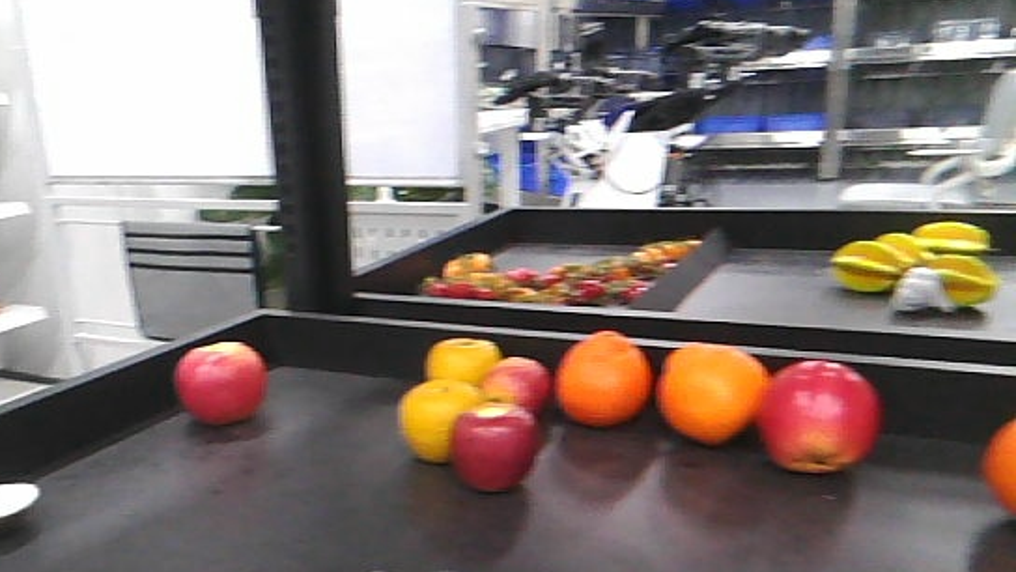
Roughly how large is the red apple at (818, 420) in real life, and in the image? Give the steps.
Physical size ≈ 9.5 cm
Endpoints: (818, 361), (818, 471)
Size in the image = 471 - 361 = 110 px
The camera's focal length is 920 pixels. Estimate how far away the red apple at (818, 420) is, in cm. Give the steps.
Distance = focal length * physical size / size in the image = 920 * 9.5 / 110 = 79.5 cm
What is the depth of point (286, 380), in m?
1.15
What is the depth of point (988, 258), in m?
1.47
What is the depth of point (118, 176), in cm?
225.7
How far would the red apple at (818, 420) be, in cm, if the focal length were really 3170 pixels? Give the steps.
Distance = focal length * physical size / size in the image = 3170 * 9.5 / 110 = 273.8 cm
